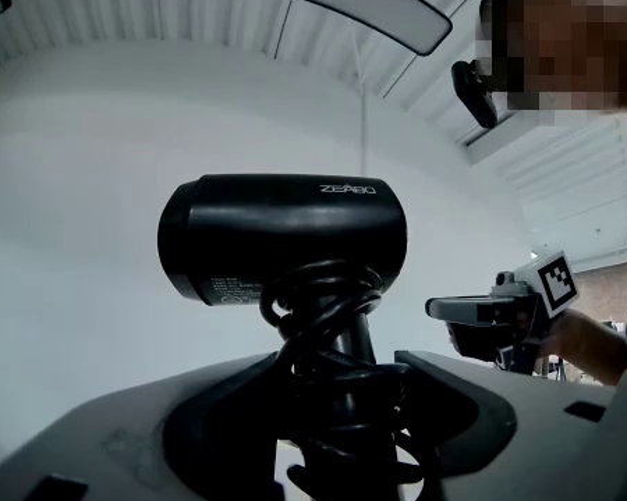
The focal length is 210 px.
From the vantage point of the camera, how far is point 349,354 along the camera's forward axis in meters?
0.089

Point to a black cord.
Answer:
(336, 312)

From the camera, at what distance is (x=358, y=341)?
92 mm

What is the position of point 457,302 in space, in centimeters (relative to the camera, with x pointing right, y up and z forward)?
(16.5, -6.1, 20.6)

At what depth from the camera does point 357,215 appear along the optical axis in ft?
0.330

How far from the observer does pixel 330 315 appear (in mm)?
93

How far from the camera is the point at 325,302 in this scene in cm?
9.8

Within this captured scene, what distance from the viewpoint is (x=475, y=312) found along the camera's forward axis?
0.616 ft

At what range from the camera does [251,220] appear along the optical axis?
0.100 meters

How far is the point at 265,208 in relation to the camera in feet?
0.328
